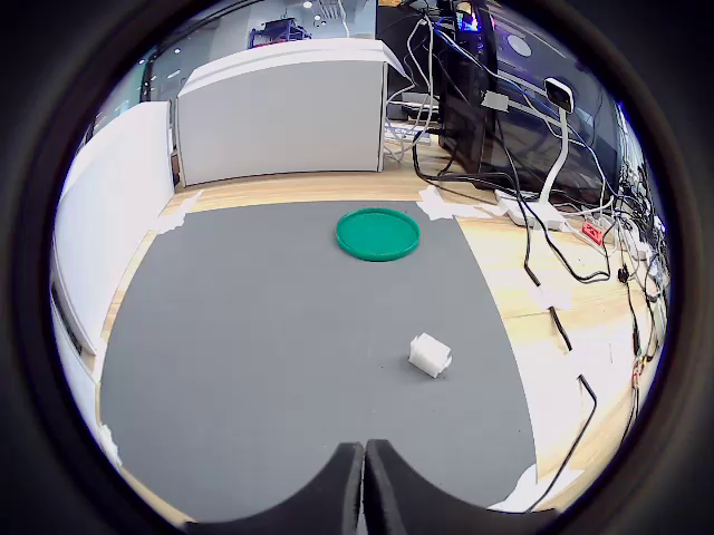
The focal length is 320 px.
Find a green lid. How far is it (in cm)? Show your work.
Location: (377, 234)
Opposite edges: (336, 234), (420, 234)
Span in the image = 420 - 336 = 84 px
True span: about 8.6 cm
Distance = focal length * true span / span in the image = 320 * 8.6 / 84 = 32.8 cm
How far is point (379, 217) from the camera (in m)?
0.347
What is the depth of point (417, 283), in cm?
27.6
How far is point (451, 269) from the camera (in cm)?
29.2
